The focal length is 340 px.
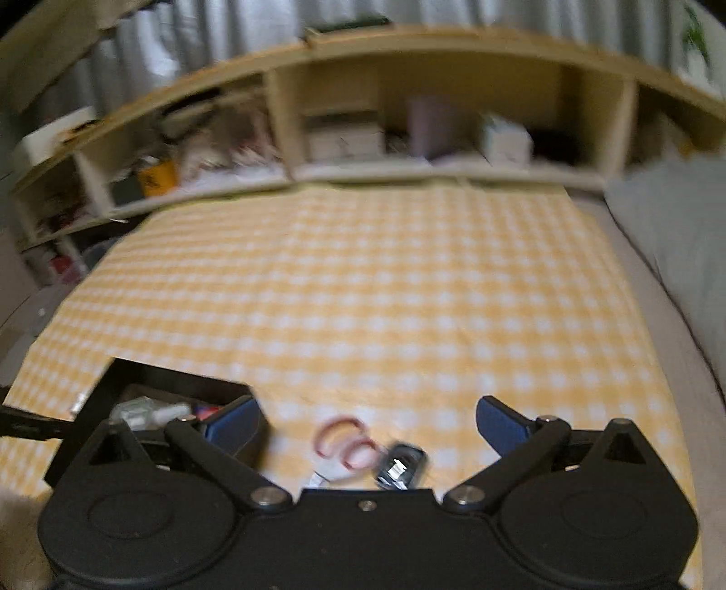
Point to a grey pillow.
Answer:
[671, 236]

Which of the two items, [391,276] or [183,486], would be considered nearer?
[183,486]

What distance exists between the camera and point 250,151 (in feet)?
2.275

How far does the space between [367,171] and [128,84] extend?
3.300ft

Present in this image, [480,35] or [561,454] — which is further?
[480,35]

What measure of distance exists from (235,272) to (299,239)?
11.6 cm

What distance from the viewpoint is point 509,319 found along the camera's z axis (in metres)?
0.366

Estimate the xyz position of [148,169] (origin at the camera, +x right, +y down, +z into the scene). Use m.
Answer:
(-0.622, -0.407, 0.732)

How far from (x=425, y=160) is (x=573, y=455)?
68.7cm

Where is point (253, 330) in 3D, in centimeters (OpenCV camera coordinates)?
(-14.6, 1.9, 40.7)

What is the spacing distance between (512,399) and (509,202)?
38.5 cm

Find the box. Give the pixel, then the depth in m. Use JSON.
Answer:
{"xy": [135, 374], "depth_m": 0.316}

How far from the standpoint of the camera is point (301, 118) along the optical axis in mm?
651

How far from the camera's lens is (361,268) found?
46.2cm

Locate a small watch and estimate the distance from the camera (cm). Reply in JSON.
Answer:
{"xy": [402, 465], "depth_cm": 26.7}

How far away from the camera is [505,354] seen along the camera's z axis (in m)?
0.336

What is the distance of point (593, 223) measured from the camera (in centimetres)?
47.4

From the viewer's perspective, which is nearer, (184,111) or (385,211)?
(385,211)

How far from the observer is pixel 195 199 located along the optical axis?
72.2cm

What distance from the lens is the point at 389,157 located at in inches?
26.95
